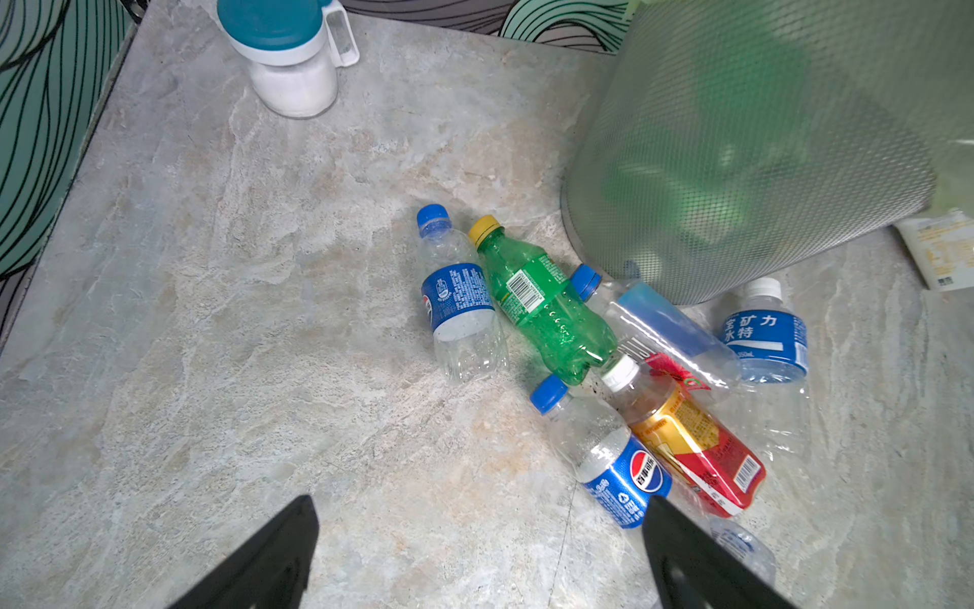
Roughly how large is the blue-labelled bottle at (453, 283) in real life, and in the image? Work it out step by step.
Actual span ≈ 15.4 cm
Endpoints: (434, 204), (477, 378)
Span in the image = √((477 − 434)² + (378 − 204)²) = 179 px
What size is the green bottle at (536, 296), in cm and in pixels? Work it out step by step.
Actual span ≈ 15.7 cm
Endpoints: (475, 223), (594, 366)
Span in the image = √((594 − 475)² + (366 − 223)²) = 186 px
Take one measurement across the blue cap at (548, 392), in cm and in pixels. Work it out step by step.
Actual span ≈ 2.9 cm
Endpoints: (535, 406), (561, 380)
Span in the image = √((561 − 535)² + (406 − 380)²) = 37 px
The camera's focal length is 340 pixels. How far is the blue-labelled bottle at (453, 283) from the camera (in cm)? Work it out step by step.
Depth = focal length × actual span ÷ span in the image = 340 × 15.4 ÷ 179 = 29.3 cm
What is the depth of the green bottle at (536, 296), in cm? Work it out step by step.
Depth = focal length × actual span ÷ span in the image = 340 × 15.7 ÷ 186 = 28.7 cm
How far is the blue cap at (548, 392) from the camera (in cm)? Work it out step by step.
Depth = focal length × actual span ÷ span in the image = 340 × 2.9 ÷ 37 = 26.6 cm
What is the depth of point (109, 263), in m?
0.293
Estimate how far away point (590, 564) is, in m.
0.277
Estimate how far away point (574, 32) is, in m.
0.475
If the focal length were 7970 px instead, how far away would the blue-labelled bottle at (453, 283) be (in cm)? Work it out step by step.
Depth = focal length × actual span ÷ span in the image = 7970 × 15.4 ÷ 179 = 685.7 cm
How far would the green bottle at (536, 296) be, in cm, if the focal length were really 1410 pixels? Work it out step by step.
Depth = focal length × actual span ÷ span in the image = 1410 × 15.7 ÷ 186 = 119.0 cm
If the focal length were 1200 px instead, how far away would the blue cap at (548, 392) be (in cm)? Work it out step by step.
Depth = focal length × actual span ÷ span in the image = 1200 × 2.9 ÷ 37 = 94.1 cm
